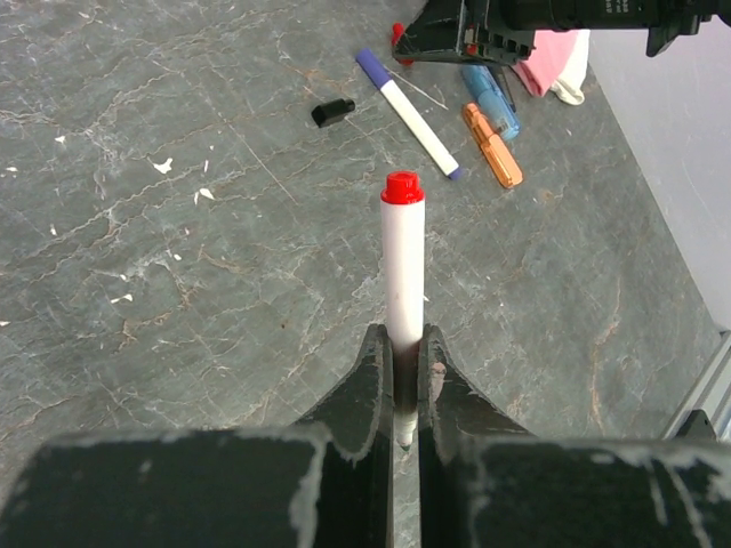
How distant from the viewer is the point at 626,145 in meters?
0.632

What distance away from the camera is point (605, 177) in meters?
0.567

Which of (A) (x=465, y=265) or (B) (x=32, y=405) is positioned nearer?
(B) (x=32, y=405)

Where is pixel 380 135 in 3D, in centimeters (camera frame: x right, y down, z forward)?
(1.3, -10.6, 37.7)

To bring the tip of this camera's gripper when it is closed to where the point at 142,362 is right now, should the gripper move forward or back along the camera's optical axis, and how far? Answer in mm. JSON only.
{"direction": "forward", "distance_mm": 93}

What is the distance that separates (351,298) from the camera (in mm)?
315

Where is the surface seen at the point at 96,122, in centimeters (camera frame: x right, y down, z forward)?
(-13.6, -7.7, 26.6)

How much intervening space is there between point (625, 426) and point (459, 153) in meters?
0.294

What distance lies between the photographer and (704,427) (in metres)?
0.495

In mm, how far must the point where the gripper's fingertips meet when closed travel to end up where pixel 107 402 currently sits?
154

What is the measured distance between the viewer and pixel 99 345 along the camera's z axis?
0.235 metres

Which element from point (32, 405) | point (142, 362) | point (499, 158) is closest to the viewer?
point (32, 405)

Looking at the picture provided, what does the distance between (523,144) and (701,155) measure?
1.012ft

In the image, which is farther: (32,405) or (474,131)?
(474,131)

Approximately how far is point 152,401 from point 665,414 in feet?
1.572

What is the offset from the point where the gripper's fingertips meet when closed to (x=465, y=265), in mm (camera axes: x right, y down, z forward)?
(66, -26, 234)

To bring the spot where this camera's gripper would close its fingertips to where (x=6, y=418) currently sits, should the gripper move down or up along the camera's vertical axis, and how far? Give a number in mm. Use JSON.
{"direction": "down", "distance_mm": 38}

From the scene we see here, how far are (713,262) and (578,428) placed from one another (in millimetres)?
406

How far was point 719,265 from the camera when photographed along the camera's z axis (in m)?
0.626

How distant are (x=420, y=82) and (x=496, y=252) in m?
0.161

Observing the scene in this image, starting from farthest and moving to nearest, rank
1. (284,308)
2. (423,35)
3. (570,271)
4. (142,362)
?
(570,271) → (423,35) → (284,308) → (142,362)

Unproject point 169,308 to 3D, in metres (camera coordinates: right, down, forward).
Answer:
(-0.096, 0.017, 0.256)

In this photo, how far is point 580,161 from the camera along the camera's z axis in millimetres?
544

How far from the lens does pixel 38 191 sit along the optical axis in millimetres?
242

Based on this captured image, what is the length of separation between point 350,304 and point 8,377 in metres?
0.169

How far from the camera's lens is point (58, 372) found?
0.733 ft

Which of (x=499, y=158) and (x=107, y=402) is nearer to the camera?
(x=107, y=402)
